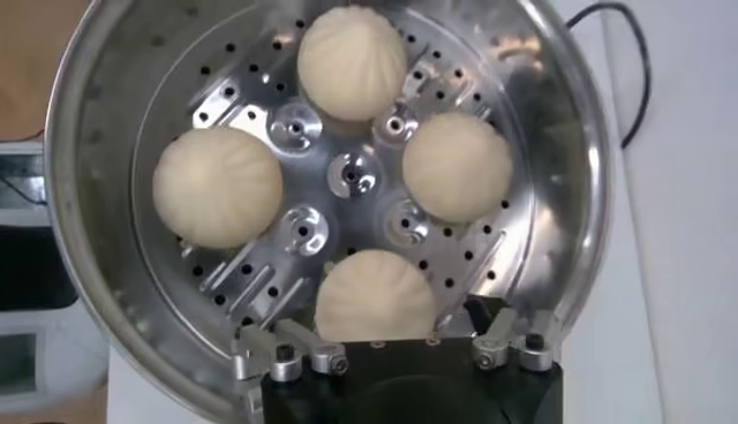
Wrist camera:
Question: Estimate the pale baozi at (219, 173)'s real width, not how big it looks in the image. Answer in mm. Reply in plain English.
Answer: A grasp on the pale baozi at (219, 173) requires a jaw opening of about 70 millimeters.

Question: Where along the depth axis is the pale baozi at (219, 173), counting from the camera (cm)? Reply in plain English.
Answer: The estimated depth of the pale baozi at (219, 173) from the camera is 20.4 centimeters.

